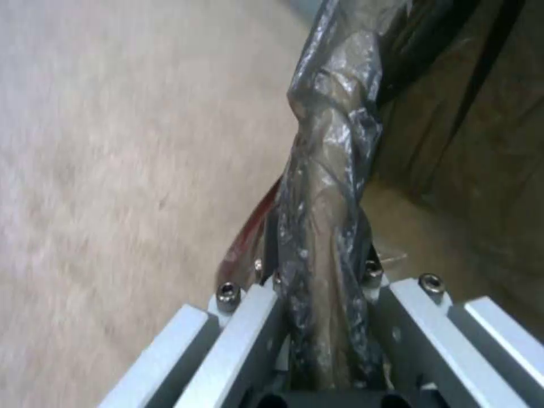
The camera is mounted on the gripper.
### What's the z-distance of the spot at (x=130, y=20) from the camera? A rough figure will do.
Approx. 61cm

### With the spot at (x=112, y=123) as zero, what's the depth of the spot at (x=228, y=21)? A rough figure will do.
Approx. 21cm

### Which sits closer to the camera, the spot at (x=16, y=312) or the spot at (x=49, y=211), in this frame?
The spot at (x=16, y=312)

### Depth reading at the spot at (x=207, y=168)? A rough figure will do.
Approx. 48cm

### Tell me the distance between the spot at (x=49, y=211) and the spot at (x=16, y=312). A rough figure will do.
Approx. 11cm

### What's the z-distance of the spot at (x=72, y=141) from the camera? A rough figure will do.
Approx. 44cm

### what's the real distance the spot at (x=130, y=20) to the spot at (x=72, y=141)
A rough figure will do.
Approx. 29cm

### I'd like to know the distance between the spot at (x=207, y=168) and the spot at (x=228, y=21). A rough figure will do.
Approx. 36cm

